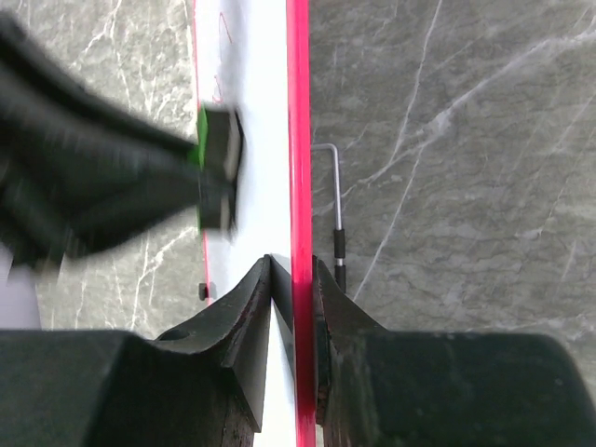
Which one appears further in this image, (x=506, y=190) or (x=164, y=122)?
(x=164, y=122)

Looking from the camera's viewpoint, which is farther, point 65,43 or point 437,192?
point 65,43

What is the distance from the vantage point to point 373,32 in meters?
0.290

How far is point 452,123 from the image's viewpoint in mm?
272

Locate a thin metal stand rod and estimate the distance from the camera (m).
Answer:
(337, 205), 0.332 m

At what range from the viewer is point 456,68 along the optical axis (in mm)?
264

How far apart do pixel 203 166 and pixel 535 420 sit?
0.179 meters

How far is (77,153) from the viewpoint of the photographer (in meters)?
0.156

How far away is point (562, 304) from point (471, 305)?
5.9 centimetres

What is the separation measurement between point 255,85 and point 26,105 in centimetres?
8.7

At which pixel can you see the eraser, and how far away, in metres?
[216, 158], 0.187 metres

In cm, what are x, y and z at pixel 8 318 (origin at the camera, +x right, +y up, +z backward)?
(-58.4, -19.1, -71.1)

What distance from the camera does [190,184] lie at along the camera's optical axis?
18.8 centimetres

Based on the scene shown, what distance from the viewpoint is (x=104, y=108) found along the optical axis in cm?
17.1

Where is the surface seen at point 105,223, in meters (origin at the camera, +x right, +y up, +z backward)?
(-0.097, -0.001, -0.176)

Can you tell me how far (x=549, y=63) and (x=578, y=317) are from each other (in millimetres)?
172

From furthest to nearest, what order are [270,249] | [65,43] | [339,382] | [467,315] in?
[65,43] → [467,315] → [270,249] → [339,382]

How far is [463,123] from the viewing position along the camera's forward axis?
26.8 cm

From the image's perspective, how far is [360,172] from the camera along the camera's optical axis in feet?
1.035
